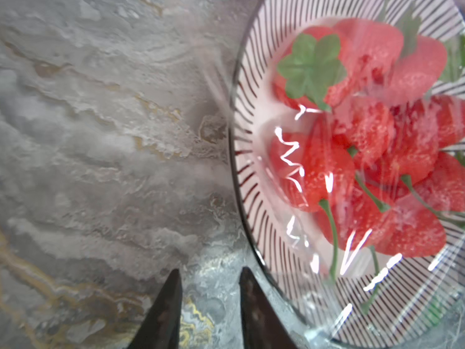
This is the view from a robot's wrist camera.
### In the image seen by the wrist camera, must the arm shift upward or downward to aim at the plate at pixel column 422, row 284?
down

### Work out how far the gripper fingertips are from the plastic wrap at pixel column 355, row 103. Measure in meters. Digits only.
0.106

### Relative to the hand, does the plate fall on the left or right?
right

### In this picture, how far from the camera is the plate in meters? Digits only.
0.132

